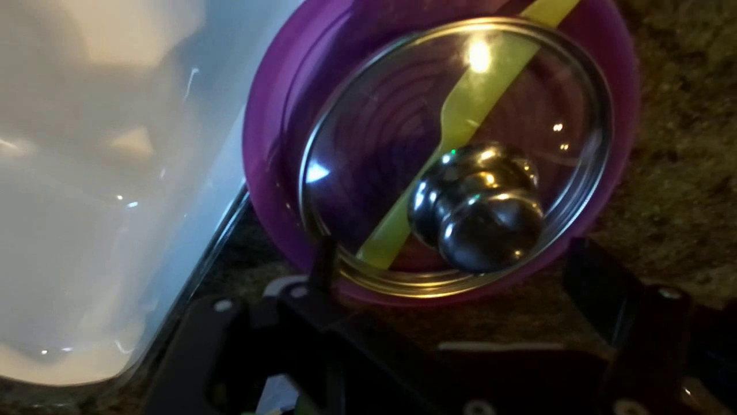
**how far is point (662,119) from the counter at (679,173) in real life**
4.1 centimetres

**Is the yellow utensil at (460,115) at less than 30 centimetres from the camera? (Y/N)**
Y

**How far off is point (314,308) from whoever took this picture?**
10.8 centimetres

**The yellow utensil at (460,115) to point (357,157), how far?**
5.2 centimetres

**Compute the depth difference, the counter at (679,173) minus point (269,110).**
5.9 centimetres

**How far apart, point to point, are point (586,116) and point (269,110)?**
15.1 centimetres

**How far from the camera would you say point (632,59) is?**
19.7 centimetres

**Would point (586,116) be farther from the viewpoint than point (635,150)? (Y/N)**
N

